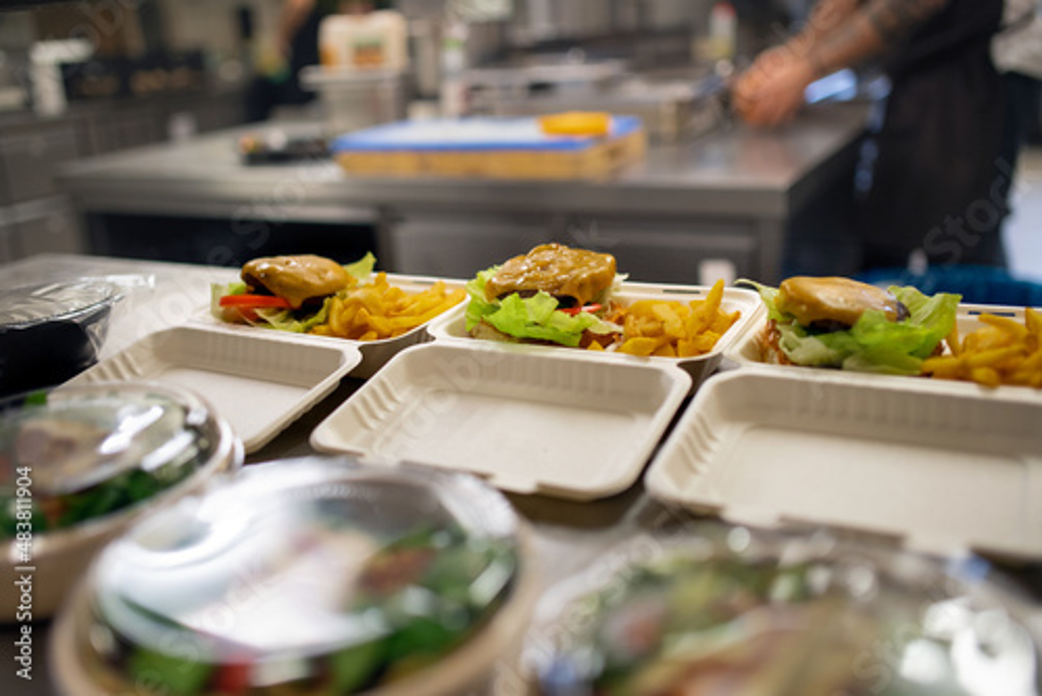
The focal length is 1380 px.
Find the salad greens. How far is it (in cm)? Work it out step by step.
Pixel: (870, 334)
Edges: (780, 340), (951, 330)
Span in the image = √((951 − 780)² + (340 − 330)²) = 171 px
Physical span ≈ 10.9 cm
Depth = focal length × physical span ÷ span in the image = 1380 × 10.9 ÷ 171 = 88.0 cm
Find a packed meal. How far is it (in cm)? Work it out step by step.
Pixel: (586, 307)
Edges: (467, 290), (728, 328)
Span in the image = √((728 − 467)² + (328 − 290)²) = 264 px
Physical span ≈ 18.3 cm
Depth = focal length × physical span ÷ span in the image = 1380 × 18.3 ÷ 264 = 95.7 cm
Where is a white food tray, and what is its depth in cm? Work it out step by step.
Pixel: (511, 417)
Edges: (332, 413), (670, 417)
Span in the image = √((670 − 332)² + (417 − 413)²) = 338 px
Physical span ≈ 22.3 cm
Depth = focal length × physical span ÷ span in the image = 1380 × 22.3 ÷ 338 = 91.0 cm
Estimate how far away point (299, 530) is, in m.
0.712
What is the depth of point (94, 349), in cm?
99.7
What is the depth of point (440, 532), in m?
0.701
